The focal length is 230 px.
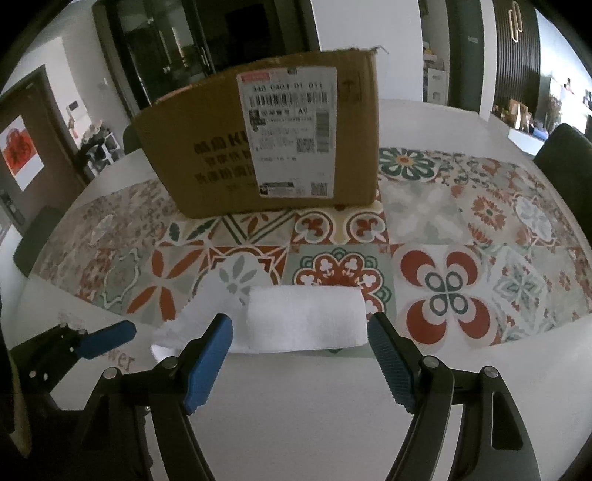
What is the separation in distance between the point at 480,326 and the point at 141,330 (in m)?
0.304

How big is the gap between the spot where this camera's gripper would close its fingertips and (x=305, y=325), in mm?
12

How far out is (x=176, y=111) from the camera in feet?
0.486

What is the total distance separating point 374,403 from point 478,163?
357 millimetres

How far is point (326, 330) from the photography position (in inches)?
5.38

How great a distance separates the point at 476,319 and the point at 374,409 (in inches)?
4.11

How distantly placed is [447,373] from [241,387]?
0.439 ft

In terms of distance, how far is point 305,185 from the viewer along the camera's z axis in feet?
0.693

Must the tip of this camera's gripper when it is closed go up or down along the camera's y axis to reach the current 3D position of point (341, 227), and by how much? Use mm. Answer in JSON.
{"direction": "up", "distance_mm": 63}

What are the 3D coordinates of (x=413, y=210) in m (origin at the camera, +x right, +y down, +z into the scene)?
(0.119, -0.046, 0.213)

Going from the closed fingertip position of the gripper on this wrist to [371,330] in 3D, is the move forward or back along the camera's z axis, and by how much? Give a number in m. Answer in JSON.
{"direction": "back", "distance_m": 0.019}

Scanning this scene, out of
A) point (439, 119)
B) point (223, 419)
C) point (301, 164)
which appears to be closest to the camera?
point (223, 419)

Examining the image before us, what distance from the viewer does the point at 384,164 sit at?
0.272 meters

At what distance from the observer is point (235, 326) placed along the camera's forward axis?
0.557 ft

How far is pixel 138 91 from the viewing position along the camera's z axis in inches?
44.23

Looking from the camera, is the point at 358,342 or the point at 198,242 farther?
the point at 198,242

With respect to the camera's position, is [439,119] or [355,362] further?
[439,119]

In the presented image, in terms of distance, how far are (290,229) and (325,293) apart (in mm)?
95

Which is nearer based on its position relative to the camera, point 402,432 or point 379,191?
point 402,432

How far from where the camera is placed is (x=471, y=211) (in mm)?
199

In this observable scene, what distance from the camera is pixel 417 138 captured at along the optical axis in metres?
0.311

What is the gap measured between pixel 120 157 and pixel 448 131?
2.268m

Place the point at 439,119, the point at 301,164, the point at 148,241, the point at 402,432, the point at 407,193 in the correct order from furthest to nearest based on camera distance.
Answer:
the point at 439,119 → the point at 148,241 → the point at 407,193 → the point at 301,164 → the point at 402,432

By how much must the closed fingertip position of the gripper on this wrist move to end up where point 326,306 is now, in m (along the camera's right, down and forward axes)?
(0.016, -0.004, 0.013)

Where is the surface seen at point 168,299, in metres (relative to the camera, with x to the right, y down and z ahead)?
(-0.130, 0.045, 0.197)

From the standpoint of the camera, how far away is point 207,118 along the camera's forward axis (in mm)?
157

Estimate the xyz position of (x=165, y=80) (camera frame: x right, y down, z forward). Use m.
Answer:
(-1.033, -1.347, 1.139)
